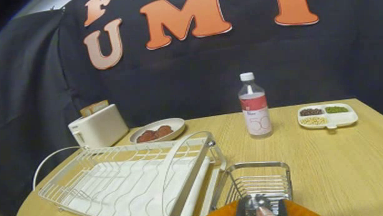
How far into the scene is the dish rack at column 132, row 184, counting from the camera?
408 millimeters.
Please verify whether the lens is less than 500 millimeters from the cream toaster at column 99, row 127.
No.
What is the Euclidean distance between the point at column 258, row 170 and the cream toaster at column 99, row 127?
551 millimeters.
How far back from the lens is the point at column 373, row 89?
518 millimeters.
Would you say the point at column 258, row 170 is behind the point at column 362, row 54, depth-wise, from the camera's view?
No.
